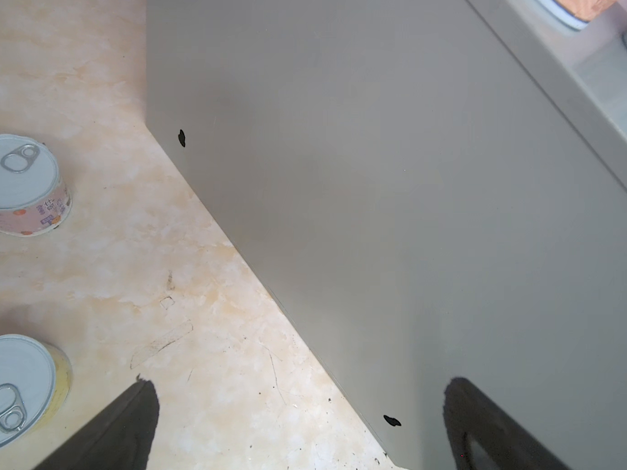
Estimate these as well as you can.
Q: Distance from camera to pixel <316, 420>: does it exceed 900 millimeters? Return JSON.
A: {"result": false}
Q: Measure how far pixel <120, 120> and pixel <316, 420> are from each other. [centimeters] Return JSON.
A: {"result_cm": 43.6}
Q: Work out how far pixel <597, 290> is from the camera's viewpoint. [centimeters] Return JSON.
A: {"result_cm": 14.5}
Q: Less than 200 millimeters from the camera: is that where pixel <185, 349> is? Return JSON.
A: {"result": false}
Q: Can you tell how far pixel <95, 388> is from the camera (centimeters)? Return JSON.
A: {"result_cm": 28.7}
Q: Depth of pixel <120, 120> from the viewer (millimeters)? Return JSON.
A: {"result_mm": 386}
